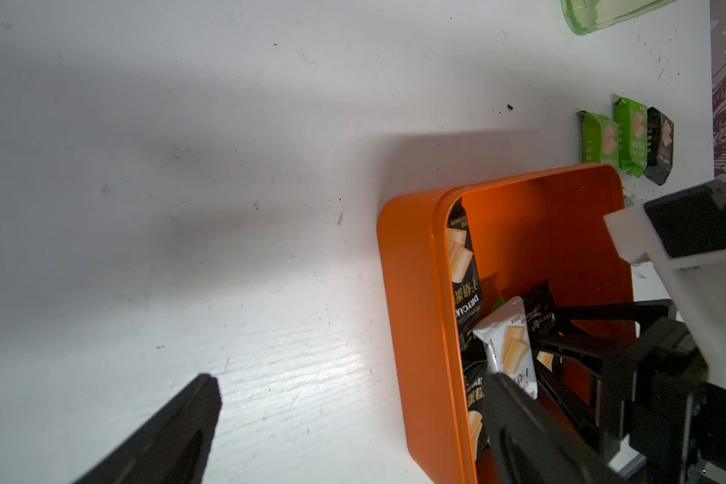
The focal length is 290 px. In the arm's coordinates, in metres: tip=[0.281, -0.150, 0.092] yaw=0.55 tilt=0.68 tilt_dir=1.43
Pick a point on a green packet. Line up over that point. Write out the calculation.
Green packet: at (630, 112)
Going straight down, the gripper lands at: (289, 320)
Error right in the image ≈ 0.374 m
Error up in the image ≈ 0.173 m
Image right, in the arm's axes = (cos(yaw), sin(yaw)) = (cos(0.55), sin(0.55)) = (0.853, 0.523)
Image up, in the arm's axes = (-sin(yaw), cos(yaw)) = (-0.523, 0.853)
Move = error right × image right + error up × image up = 0.374 × (0.853, 0.523) + 0.173 × (-0.523, 0.853) = (0.229, 0.343) m
Goal = tip + move = (0.281, -0.150) + (0.229, 0.343) = (0.510, 0.193) m
Length of the move = √(0.229² + 0.343²) = 0.412 m
Lined up to begin with (within 0.02 m)? 0.412 ≥ 0.02, so no
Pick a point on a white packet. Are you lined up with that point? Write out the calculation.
White packet: at (501, 331)
Going straight down, the gripper lands at: (289, 320)
Error right in the image ≈ 0.133 m
Error up in the image ≈ -0.015 m
Image right, in the arm's axes = (cos(yaw), sin(yaw)) = (cos(0.55), sin(0.55)) = (0.853, 0.523)
Image up, in the arm's axes = (-sin(yaw), cos(yaw)) = (-0.523, 0.853)
Move = error right × image right + error up × image up = 0.133 × (0.853, 0.523) + (-0.015) × (-0.523, 0.853) = (0.121, 0.057) m
Goal = tip + move = (0.281, -0.150) + (0.121, 0.057) = (0.402, -0.093) m
Length of the move = √(0.121² + 0.057²) = 0.134 m
Lined up (within 0.02 m)? 0.134 ≥ 0.02, so no
